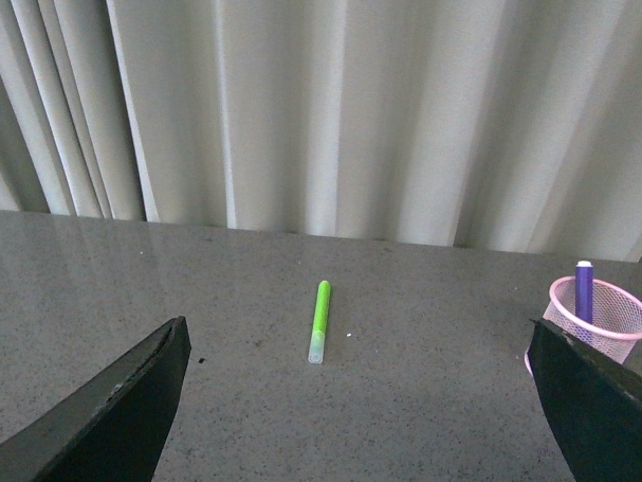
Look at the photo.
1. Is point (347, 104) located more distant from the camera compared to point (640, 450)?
yep
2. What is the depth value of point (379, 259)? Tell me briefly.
Close to 63.4 centimeters.
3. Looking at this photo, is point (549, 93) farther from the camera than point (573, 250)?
nope
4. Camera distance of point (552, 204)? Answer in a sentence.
It's about 63.7 centimeters away.
